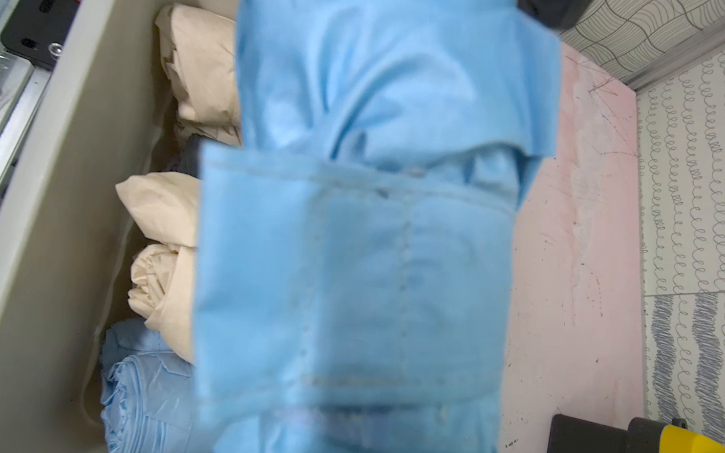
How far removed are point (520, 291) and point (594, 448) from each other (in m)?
0.174

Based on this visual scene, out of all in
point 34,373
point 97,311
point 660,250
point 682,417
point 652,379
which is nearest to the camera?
point 34,373

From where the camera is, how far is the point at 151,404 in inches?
7.07

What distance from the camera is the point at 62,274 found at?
0.186m

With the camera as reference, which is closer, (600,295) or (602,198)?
(600,295)

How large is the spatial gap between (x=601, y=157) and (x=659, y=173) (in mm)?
138

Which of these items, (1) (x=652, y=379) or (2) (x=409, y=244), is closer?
(2) (x=409, y=244)

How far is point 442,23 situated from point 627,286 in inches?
24.35

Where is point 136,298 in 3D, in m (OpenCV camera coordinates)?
(-0.122, 0.037, 0.196)

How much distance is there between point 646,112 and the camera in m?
0.630

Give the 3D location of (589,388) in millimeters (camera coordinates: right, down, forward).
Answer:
(309, 206, 433)

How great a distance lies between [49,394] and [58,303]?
47 millimetres

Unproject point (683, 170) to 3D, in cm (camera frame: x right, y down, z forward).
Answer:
(54.4, -8.9, 54.1)

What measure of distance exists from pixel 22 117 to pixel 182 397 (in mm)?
243

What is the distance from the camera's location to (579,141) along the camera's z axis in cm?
53.1

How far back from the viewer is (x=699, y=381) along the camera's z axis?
0.442 metres

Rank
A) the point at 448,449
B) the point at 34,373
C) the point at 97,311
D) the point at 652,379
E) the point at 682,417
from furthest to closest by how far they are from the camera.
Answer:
1. the point at 652,379
2. the point at 682,417
3. the point at 97,311
4. the point at 34,373
5. the point at 448,449

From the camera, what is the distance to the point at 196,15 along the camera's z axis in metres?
0.229

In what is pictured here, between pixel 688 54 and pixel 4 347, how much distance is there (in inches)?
35.07

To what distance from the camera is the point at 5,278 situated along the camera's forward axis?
0.492ft

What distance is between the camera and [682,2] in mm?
518

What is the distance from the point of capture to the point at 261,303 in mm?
46

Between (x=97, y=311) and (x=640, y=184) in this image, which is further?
(x=640, y=184)
